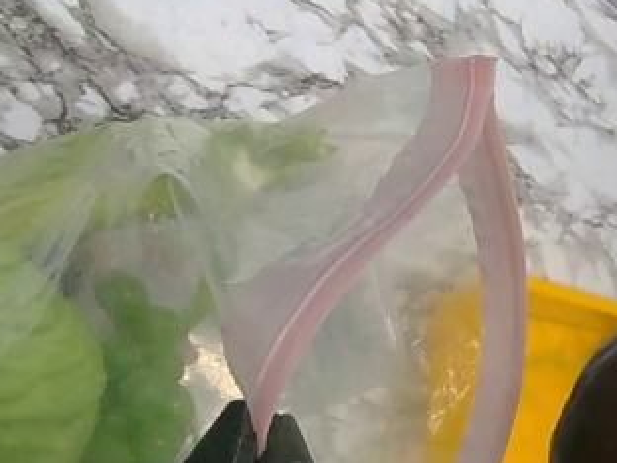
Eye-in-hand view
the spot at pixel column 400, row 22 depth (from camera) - 25 inches
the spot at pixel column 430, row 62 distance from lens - 25 inches
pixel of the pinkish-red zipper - column 374, row 228
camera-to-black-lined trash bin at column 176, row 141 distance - Not in the image
